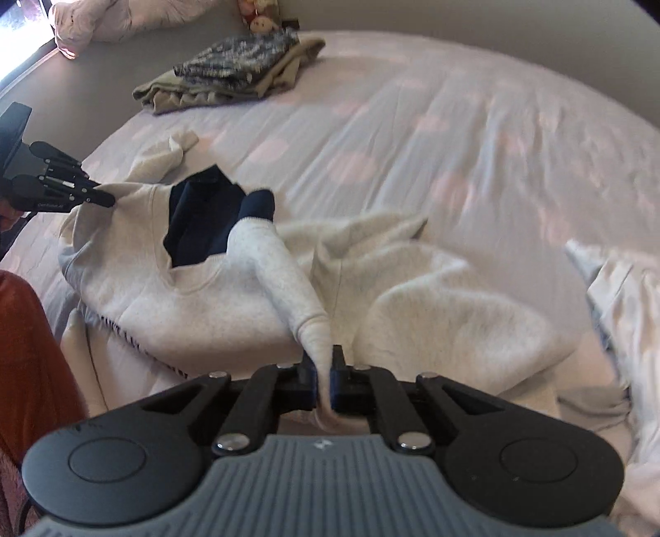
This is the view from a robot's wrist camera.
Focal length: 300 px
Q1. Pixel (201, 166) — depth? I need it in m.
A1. Around 0.476 m.

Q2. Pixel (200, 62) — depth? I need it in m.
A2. Around 0.534 m.

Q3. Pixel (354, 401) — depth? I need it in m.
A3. Around 0.092 m.

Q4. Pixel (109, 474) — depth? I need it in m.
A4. Around 0.037 m.

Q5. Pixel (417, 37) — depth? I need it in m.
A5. Around 0.788 m.

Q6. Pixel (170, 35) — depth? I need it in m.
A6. Around 1.189 m.

